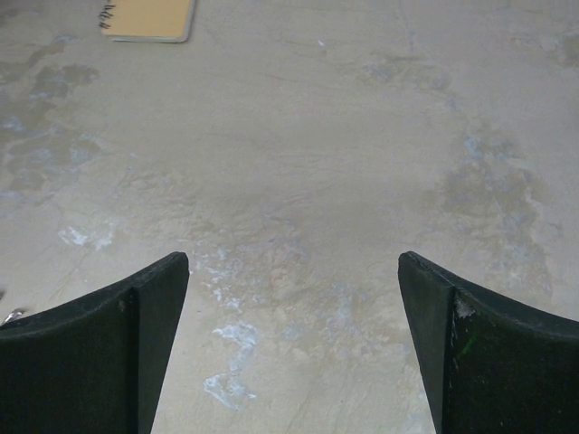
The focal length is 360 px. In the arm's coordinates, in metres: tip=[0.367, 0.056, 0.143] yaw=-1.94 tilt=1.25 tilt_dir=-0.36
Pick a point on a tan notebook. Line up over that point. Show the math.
Tan notebook: at (150, 18)
Where the gripper would land: (299, 301)
Offset right in the picture ≈ -0.146 m
Offset up in the picture ≈ 0.271 m
Picture right, in the arm's axes = (cos(yaw), sin(yaw)) = (cos(-1.94), sin(-1.94)) = (-0.361, -0.933)
Picture up, in the arm's axes = (-sin(yaw), cos(yaw)) = (0.933, -0.361)
Move = offset right · picture right + offset up · picture up = -0.146 · (-0.361, -0.933) + 0.271 · (0.933, -0.361) = (0.306, 0.038) m
Target = tip + move = (0.367, 0.056) + (0.306, 0.038) = (0.673, 0.094) m
Length of the move = √(0.306² + 0.038²) = 0.308 m
Lined up before the move (within 0.02 m)? 0.308 ≥ 0.02, so no
